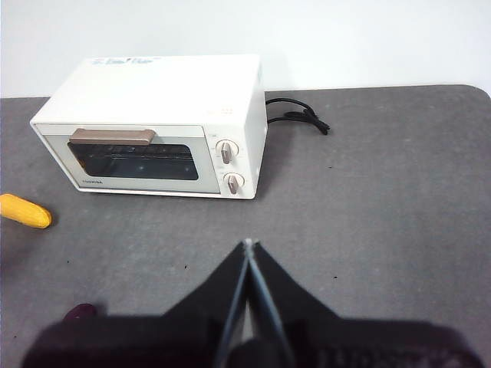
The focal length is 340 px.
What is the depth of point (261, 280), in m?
0.098
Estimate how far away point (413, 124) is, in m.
0.775
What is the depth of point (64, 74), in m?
0.926
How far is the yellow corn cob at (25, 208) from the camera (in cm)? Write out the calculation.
True size ≈ 3.9 cm
Edge pixels: (20, 221), (28, 201)
Apparent size = √((28 - 20)² + (221 - 201)²) = 22 px
Depth = focal length × true size / apparent size = 340 × 3.9 / 22 = 60.3 cm
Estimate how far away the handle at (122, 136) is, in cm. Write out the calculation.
True size ≈ 13.4 cm
Edge pixels: (71, 136), (153, 137)
Apparent size = √((153 - 71)² + (137 - 136)²) = 82 px
Depth = focal length × true size / apparent size = 340 × 13.4 / 82 = 55.6 cm
